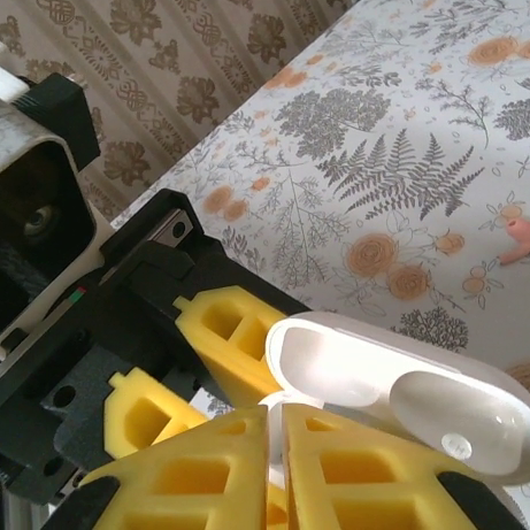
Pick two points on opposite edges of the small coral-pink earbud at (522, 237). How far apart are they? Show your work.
True size ≈ 2.5 cm
Endpoints: (517, 259), (527, 219)
Apparent size = sqrt((527 - 517)^2 + (259 - 219)^2) = 41 px
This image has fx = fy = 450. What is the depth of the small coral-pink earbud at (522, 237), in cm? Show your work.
Distance from the camera = focal length * true size / apparent size = 450 * 2.5 / 41 = 27.4 cm
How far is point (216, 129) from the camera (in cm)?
60.9
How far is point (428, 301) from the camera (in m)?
0.292
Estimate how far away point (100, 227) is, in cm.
14.6
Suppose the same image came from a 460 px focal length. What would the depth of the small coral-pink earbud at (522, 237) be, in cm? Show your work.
Distance from the camera = focal length * true size / apparent size = 460 * 2.5 / 41 = 28.0 cm
